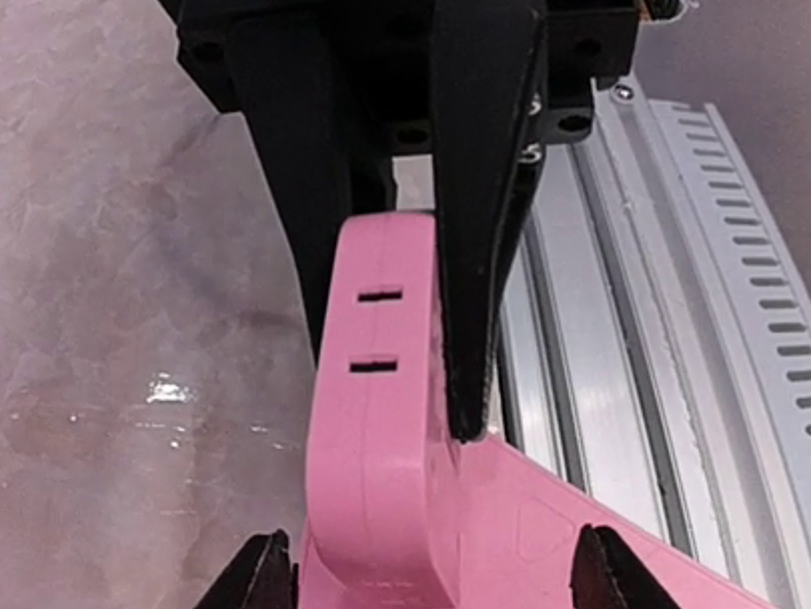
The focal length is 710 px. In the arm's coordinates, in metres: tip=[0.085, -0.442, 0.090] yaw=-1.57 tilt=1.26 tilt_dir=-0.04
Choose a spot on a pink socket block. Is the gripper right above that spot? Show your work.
Pink socket block: pixel (395, 549)
Where the gripper would land: (431, 561)
Offset right in the picture ≈ -0.006 m
Offset up in the picture ≈ 0.000 m
Picture right, in the arm's axes = (cos(yaw), sin(yaw)) = (cos(-1.57), sin(-1.57)) = (0.001, -1.000)
Picture up, in the arm's axes = (-sin(yaw), cos(yaw)) = (1.000, 0.001)
Move = offset right × picture right + offset up × picture up = -0.006 × (0.001, -1.000) + 0.000 × (1.000, 0.001) = (0.000, 0.006) m
Target = tip + move = (0.085, -0.442) + (0.000, 0.006) = (0.085, -0.436) m
Distance to move = √(0.000² + 0.006²) = 0.006 m
Lined up (within 0.02 m)? 0.006 < 0.02, so yes
